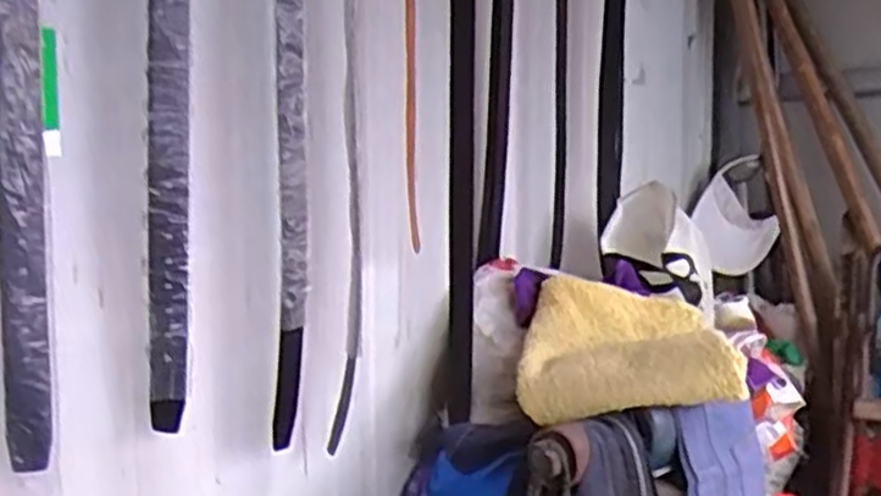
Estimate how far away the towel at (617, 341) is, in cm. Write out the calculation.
Endpoints: (515, 388), (746, 358)
Actual size: about 28.2 cm
Apparent size = sqrt((746 - 515)^2 + (388 - 358)^2) = 233 px
Focal length: about 880 px
Distance from the camera = focal length * actual size / apparent size = 880 * 28.2 / 233 = 106.5 cm
